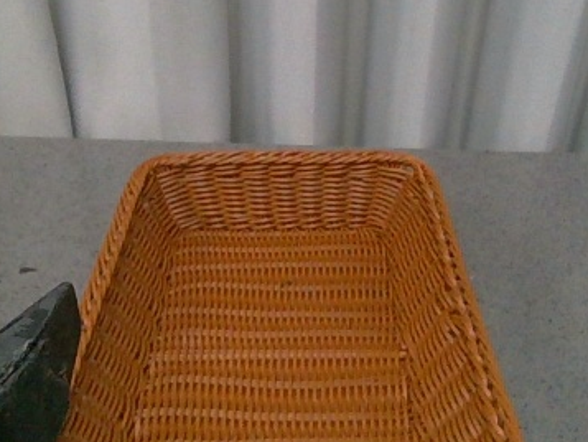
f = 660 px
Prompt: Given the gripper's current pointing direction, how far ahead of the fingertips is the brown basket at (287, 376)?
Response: That'd be 22.0 centimeters.

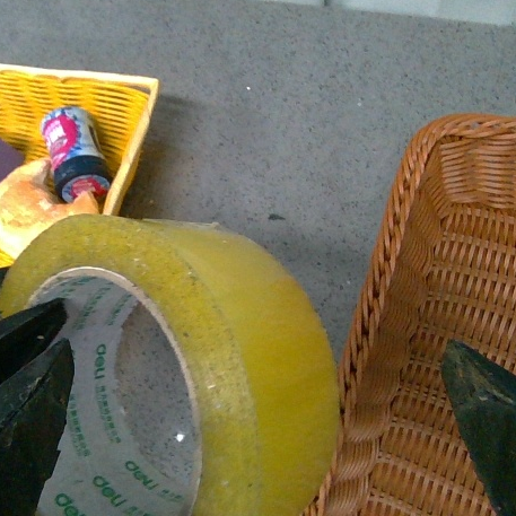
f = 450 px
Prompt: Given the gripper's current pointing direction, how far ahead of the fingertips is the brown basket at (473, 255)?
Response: That'd be 18.2 centimeters.

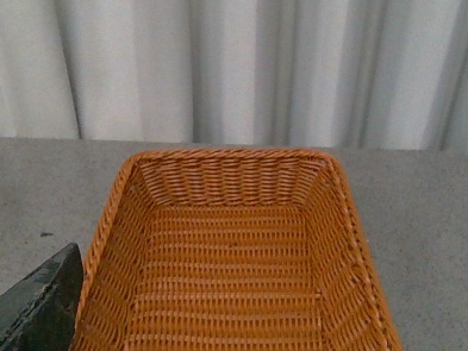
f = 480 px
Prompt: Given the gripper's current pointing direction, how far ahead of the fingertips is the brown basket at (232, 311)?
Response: That'd be 21.9 centimeters.

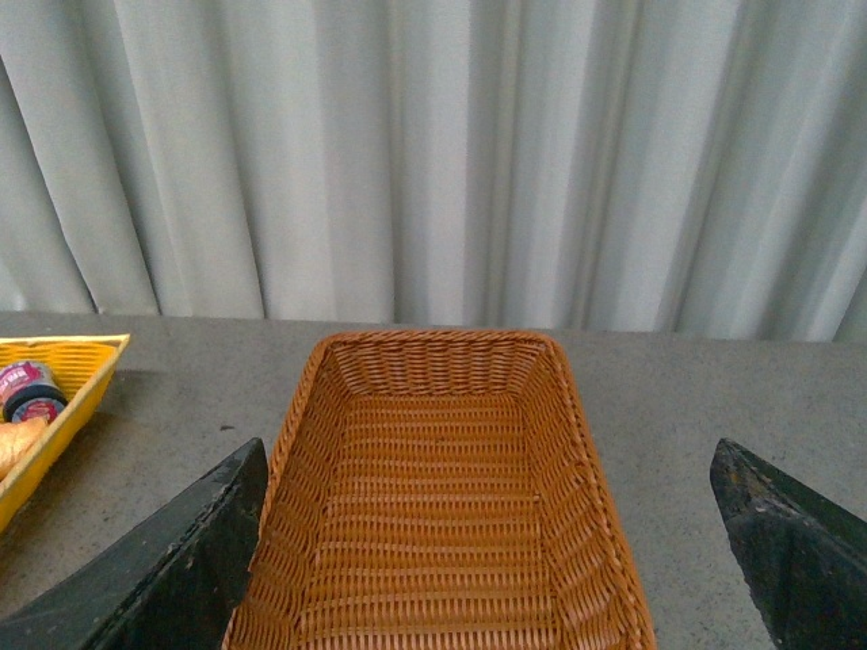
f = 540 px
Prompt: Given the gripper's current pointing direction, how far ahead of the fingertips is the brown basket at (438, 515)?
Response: That'd be 22.0 centimeters.

